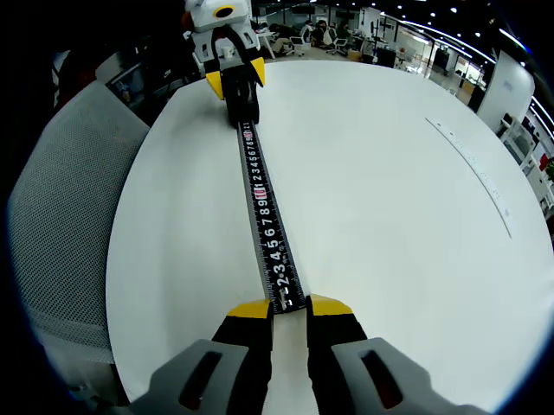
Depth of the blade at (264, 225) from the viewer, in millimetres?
Somewhere near 148 mm.
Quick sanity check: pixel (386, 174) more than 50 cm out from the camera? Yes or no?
No.
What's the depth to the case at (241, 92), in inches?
Maybe 8.0 in.
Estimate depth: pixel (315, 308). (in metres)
Roughly 0.090 m from the viewpoint.
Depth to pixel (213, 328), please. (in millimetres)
116 mm, roughly.
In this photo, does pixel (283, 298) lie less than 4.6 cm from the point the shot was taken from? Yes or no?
No.
